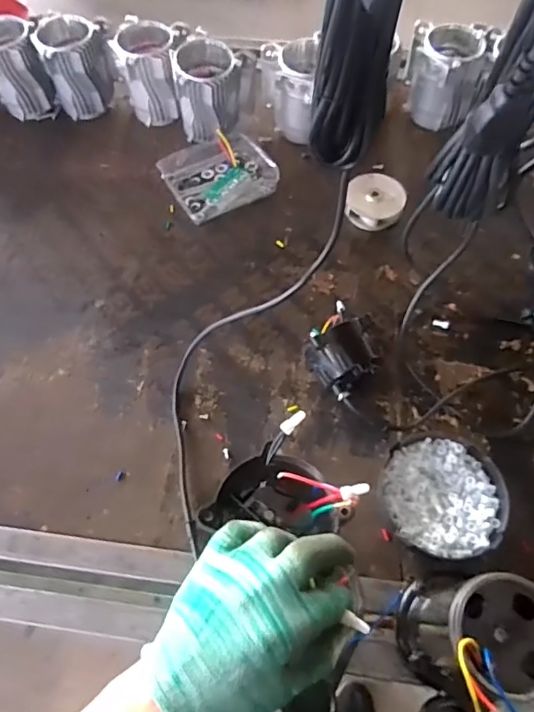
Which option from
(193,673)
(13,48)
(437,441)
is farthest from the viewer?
(13,48)

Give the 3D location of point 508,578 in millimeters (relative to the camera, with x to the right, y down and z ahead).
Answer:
(197, 182, 424)

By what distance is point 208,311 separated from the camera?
77.2 cm

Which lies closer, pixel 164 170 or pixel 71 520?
pixel 71 520

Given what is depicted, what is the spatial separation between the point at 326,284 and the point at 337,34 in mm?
473

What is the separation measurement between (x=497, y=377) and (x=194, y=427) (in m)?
0.414

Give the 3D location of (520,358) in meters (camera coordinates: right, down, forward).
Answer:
(0.360, 0.003, 0.739)

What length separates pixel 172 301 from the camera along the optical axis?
30.87 inches

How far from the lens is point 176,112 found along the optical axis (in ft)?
3.076

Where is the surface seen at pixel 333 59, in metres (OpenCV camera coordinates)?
(0.045, -0.202, 0.355)

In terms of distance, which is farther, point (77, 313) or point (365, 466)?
point (77, 313)

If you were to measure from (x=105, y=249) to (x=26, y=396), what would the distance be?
0.259 metres

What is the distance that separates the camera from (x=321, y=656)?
34.4 cm

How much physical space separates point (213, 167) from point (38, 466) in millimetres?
559

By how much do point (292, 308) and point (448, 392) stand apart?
252 millimetres

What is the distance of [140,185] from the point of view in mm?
894

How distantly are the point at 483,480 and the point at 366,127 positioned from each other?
43.0 centimetres

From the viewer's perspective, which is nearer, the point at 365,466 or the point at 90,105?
the point at 365,466

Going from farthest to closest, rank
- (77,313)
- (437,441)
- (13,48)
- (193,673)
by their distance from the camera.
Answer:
(13,48), (77,313), (437,441), (193,673)

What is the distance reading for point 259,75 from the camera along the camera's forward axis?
901 mm

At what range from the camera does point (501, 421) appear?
679 millimetres

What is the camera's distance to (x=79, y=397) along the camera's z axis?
2.362 ft

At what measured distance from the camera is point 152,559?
0.625 metres
